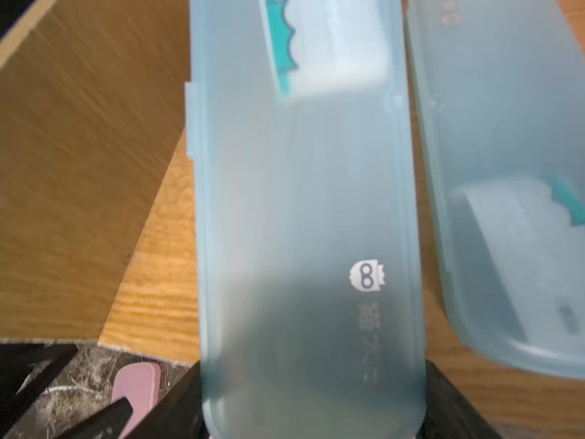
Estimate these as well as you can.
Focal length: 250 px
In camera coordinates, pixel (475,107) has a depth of 11.0 cm.
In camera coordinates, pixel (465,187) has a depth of 9.9 cm.
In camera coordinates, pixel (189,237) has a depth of 14.2 cm.
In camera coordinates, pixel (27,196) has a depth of 10.5 cm.
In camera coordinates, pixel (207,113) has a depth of 8.8 cm.
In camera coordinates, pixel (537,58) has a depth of 11.2 cm.
